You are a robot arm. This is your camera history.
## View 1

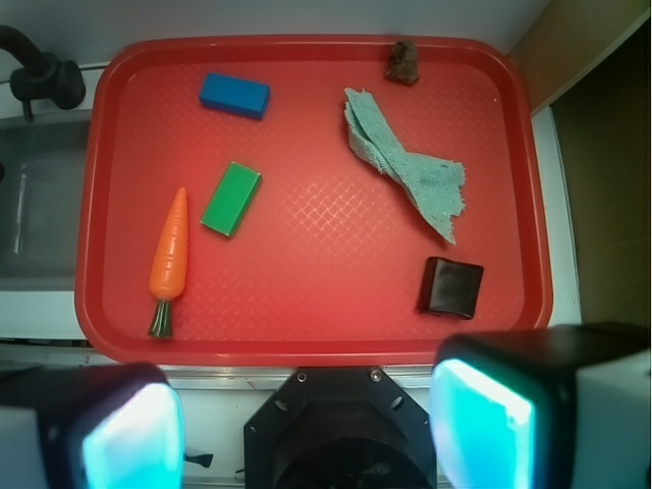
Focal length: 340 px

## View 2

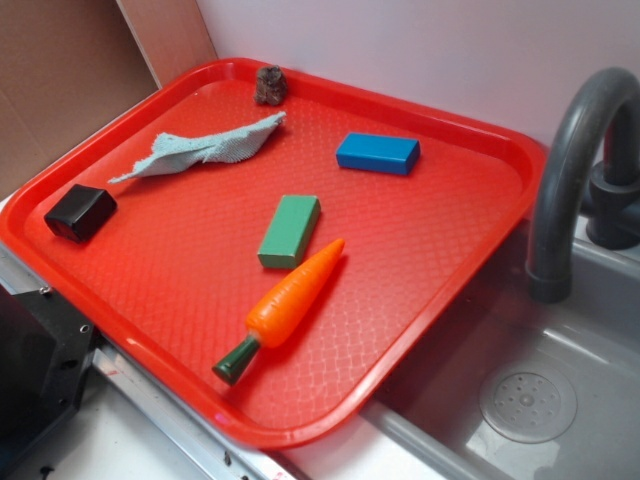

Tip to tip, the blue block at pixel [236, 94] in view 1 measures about 0.07 meters.
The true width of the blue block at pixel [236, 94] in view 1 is 0.04 meters.
